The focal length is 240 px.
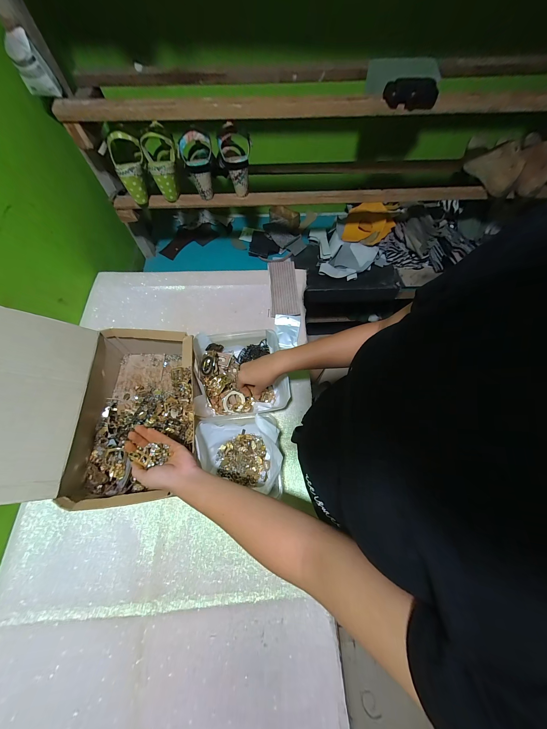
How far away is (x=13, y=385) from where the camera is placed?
40.1 cm

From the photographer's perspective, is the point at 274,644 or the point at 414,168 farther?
the point at 414,168

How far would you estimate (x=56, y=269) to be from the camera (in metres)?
0.58

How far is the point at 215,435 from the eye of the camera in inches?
19.71

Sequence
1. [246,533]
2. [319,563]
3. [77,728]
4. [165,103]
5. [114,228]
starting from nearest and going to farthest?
[319,563] < [246,533] < [77,728] < [165,103] < [114,228]

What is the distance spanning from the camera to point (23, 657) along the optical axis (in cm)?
39.1

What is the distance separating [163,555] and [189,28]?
4.249 ft

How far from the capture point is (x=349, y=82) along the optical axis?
23.45 inches

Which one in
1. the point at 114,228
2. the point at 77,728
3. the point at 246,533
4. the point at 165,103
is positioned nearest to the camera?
the point at 246,533

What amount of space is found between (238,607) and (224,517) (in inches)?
9.42

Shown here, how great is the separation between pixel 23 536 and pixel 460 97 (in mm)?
1293

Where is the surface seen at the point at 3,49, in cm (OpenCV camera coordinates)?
(-52.2, -60.9, 45.7)

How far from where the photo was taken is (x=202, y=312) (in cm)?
67.4

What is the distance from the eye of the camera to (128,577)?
43.2 centimetres

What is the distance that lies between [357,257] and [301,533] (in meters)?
0.90

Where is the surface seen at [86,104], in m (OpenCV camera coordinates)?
(-0.406, -0.563, 0.513)

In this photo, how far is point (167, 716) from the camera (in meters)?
0.37

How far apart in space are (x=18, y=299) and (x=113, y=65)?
63.5 centimetres

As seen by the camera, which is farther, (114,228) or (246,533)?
(114,228)

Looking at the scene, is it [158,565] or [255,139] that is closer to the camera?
[158,565]

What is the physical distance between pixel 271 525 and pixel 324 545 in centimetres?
7.7

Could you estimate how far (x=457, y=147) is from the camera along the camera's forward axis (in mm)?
834

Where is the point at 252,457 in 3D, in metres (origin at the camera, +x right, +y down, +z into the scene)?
(-0.045, 0.197, 0.500)
